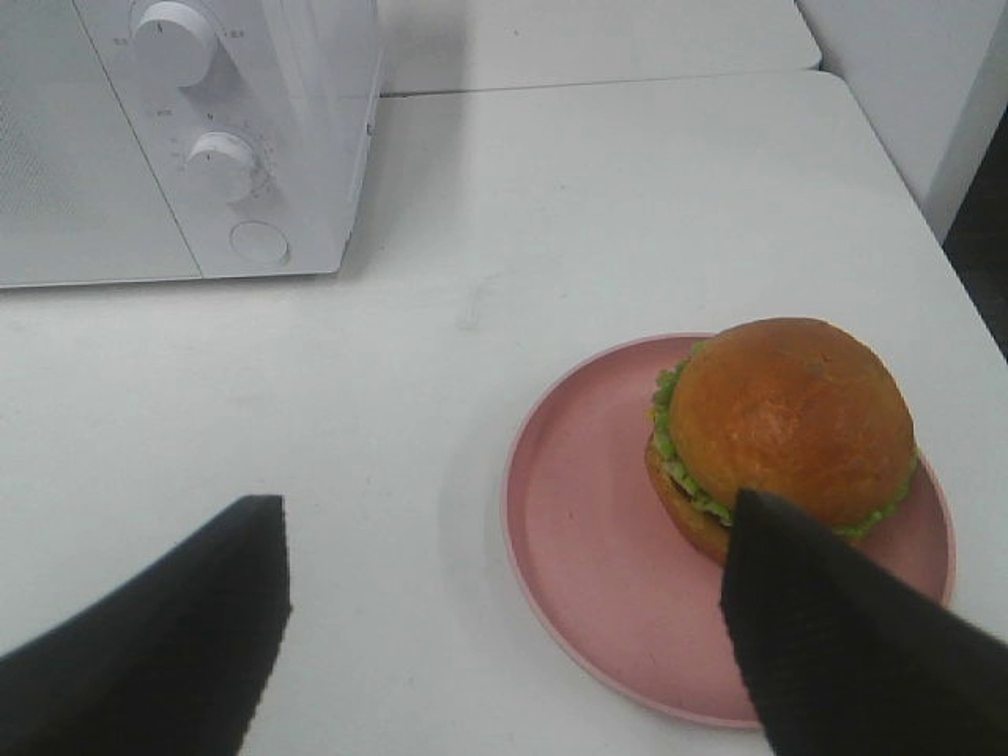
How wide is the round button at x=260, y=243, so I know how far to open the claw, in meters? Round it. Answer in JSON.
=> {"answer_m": 0.04}
